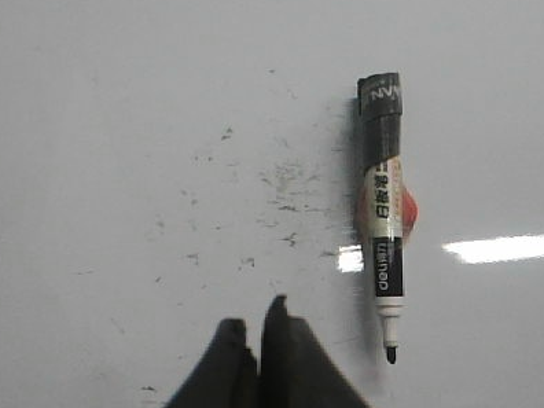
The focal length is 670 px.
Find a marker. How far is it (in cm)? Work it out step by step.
Position in the image: (379, 98)
Edge pixels: (385, 73), (391, 363)
Size in pixels = sqrt((391 - 385)**2 + (363 - 73)**2) = 290 px
Real size ~ 13.8 cm
Depth = focal length * real size / size in pixels = 670 * 13.8 / 290 = 31.9 cm
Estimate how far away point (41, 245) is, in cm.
34.6
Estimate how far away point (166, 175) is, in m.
0.349
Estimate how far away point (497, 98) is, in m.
0.349
